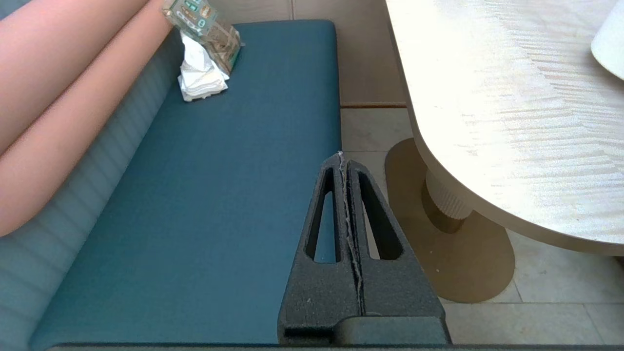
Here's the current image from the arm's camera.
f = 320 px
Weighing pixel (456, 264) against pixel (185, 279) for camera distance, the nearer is pixel (185, 279).
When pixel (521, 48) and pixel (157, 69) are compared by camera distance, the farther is pixel (157, 69).
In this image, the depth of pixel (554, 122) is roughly 0.375 metres.
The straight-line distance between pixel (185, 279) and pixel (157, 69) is 0.633 metres.
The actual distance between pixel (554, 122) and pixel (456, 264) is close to 0.737 metres.
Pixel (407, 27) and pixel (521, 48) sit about 0.179 metres from each other.
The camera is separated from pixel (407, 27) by 0.546 metres.
